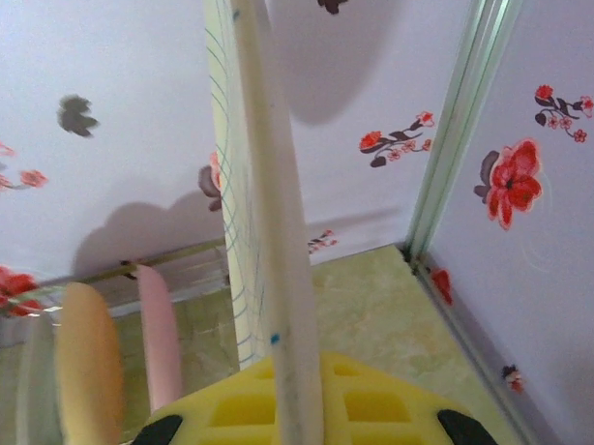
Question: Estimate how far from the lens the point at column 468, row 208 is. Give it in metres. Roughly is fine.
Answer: The point at column 468, row 208 sits about 0.52 m away.

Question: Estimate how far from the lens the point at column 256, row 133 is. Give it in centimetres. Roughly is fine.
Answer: Roughly 7 cm.

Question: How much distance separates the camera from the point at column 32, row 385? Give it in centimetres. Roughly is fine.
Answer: I'd estimate 34 cm.

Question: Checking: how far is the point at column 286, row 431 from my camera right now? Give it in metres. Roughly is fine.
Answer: The point at column 286, row 431 sits about 0.06 m away.

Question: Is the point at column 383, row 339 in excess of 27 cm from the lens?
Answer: yes

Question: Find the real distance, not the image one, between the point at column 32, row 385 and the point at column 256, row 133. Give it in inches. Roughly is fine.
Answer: Approximately 15 in.

